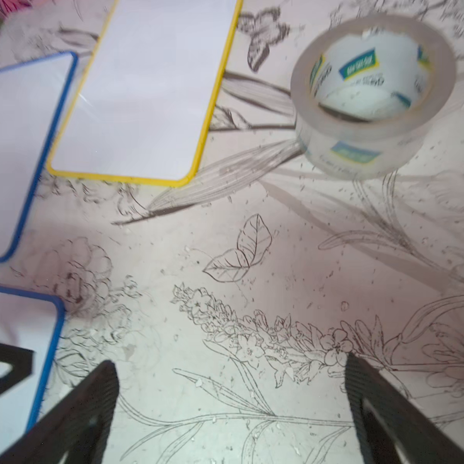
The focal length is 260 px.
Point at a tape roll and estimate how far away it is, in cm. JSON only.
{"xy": [375, 73], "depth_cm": 21.9}
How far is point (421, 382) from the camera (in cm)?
16.0
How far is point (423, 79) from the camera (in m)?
0.18
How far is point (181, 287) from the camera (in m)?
0.23
